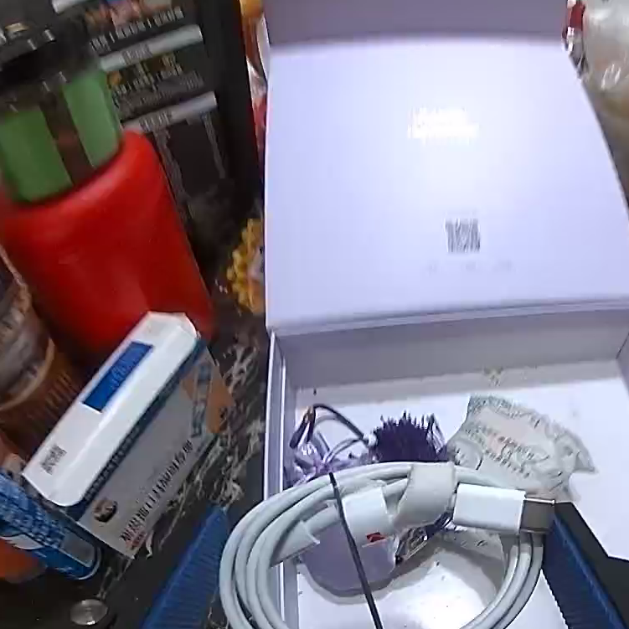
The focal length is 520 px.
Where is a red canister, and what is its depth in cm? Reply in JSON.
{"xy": [105, 256], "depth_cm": 23.1}
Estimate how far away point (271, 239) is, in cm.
28.1
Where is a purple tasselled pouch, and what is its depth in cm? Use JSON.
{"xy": [406, 445], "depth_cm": 26.4}
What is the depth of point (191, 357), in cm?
25.4
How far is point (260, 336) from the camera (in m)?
0.343
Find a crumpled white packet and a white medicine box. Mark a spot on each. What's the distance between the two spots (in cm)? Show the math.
Crumpled white packet: pixel (515, 445), depth ≈ 23.8 cm
White medicine box: pixel (130, 424), depth ≈ 22.2 cm
Gap across the image ≈ 18.3 cm
Depth gap = 23.8 - 22.2 = 1.6 cm
Straight-line distance = sqrt(gap across the image^2 + depth gap^2) = sqrt(18.3^2 + 1.6^2) = 18.4 cm
